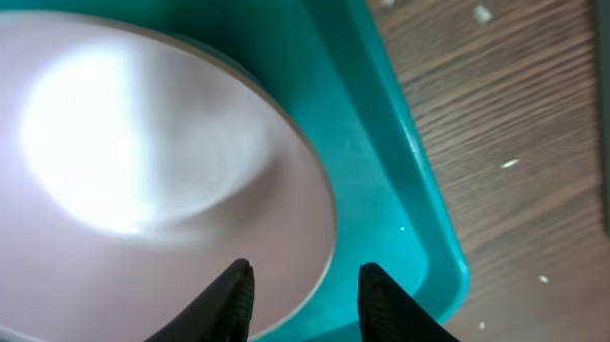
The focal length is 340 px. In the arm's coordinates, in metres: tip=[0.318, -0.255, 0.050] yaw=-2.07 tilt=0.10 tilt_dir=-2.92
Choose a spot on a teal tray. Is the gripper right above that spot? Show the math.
Teal tray: at (284, 20)
Going straight down, the gripper lands at: (298, 186)
Offset right in the picture ≈ -0.004 m
Offset up in the picture ≈ 0.062 m
Picture right, in the arm's axes = (cos(yaw), sin(yaw)) = (cos(-2.07), sin(-2.07)) = (-0.479, -0.878)
Picture up, in the arm's axes = (-sin(yaw), cos(yaw)) = (0.878, -0.479)
Move = offset right × picture right + offset up × picture up = -0.004 × (-0.479, -0.878) + 0.062 × (0.878, -0.479) = (0.056, -0.026) m
Target = tip + move = (0.318, -0.255) + (0.056, -0.026) = (0.374, -0.281) m
Distance to move = √(0.056² + (-0.026)²) = 0.062 m
Lined up (within 0.02 m)? 0.062 ≥ 0.02, so no
